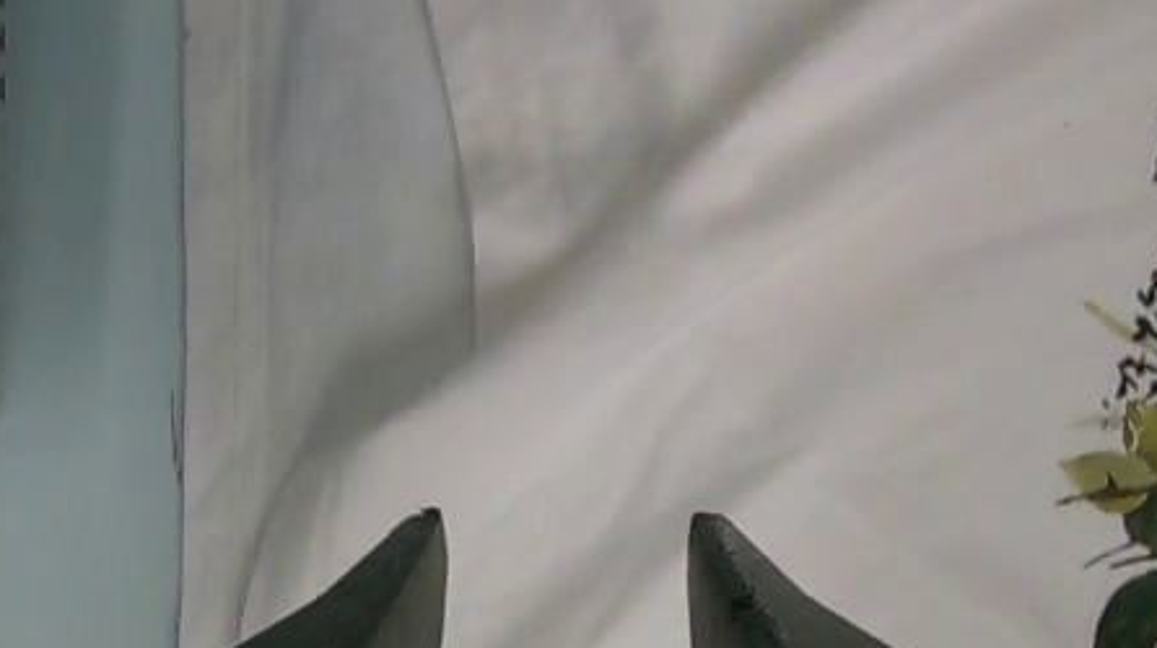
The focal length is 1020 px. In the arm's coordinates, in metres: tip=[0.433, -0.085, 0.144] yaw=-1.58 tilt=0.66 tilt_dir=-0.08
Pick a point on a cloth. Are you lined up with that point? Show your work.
Cloth: at (815, 190)
Going straight down, the gripper lands at: (544, 388)
Gap right in the image ~ 0.070 m
Gap up in the image ~ 0.050 m
Image right, in the arm's axes = (cos(yaw), sin(yaw)) = (cos(-1.58), sin(-1.58)) = (-0.009, -1.000)
Image up, in the arm's axes = (-sin(yaw), cos(yaw)) = (1.000, -0.009)
Move = gap right * image right + gap up * image up = 0.070 * (-0.009, -1.000) + 0.050 * (1.000, -0.009) = (0.049, -0.070) m
Target = tip + move = (0.433, -0.085) + (0.049, -0.070) = (0.482, -0.155) m
Length of the move = sqrt(0.049**2 + (-0.070)**2) = 0.085 m
Lined up (within 0.02 m)? 0.085 >= 0.02, so no
